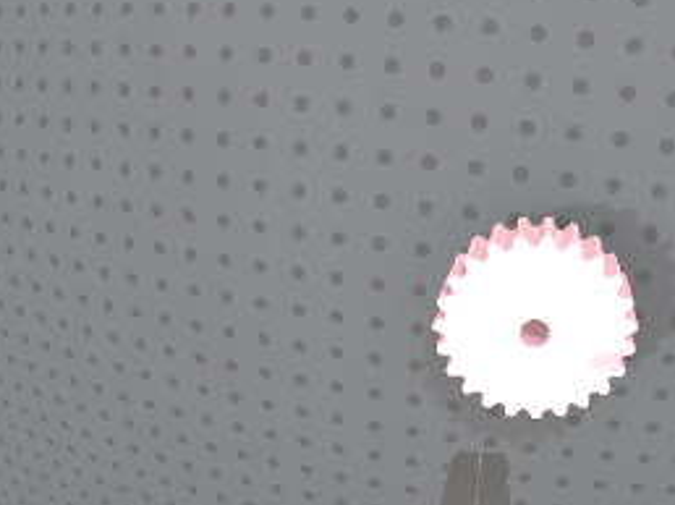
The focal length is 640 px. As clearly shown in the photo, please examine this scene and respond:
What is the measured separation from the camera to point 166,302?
7.99 inches

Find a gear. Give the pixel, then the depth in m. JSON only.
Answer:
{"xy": [535, 291], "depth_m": 0.146}

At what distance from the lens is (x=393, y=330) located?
7.09 inches

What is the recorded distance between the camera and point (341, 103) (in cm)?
16.3

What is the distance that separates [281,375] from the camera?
0.20 meters

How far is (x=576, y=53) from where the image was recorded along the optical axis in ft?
0.46

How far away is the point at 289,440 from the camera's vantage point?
206 mm

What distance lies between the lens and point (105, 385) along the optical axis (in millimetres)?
226

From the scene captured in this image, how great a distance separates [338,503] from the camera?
0.21 metres
